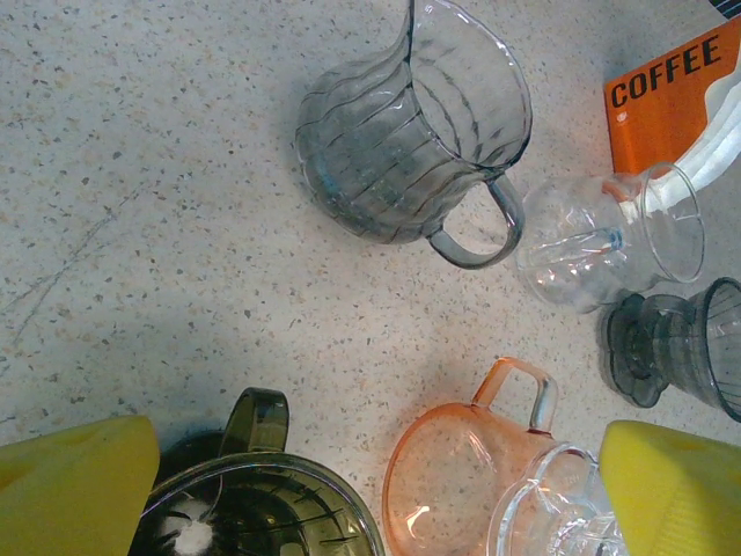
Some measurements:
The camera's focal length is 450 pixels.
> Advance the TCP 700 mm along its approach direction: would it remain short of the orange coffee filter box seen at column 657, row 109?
No.
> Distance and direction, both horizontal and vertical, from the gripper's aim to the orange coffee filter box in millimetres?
Right: 242 mm and up: 27 mm.
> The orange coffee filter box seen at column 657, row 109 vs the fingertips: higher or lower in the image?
Higher.
